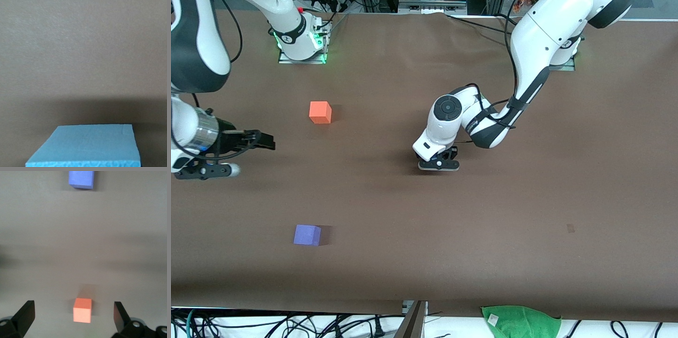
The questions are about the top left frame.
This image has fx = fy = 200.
**Is the blue block at x=85, y=159 farther from the camera than the spot at pixel x=165, y=1, or is it the other way around?**
spot at pixel x=165, y=1

**Is the spot at pixel x=112, y=131 farther from the camera than the spot at pixel x=55, y=113, or is it the other way around?**
spot at pixel x=55, y=113

**How far off is the spot at pixel x=164, y=92 from whoever took this picture (m)? Just the number.**
0.162

**How far off is the spot at pixel x=87, y=61 from whoever took this picture (m)? Just the number.**
0.161

**How far is the spot at pixel x=112, y=131 located from the blue block at x=85, y=159 (m)? Just the number.**
0.044

**Let me know the depth of the spot at pixel x=125, y=46. (Unit: m) Just the number.**
0.159

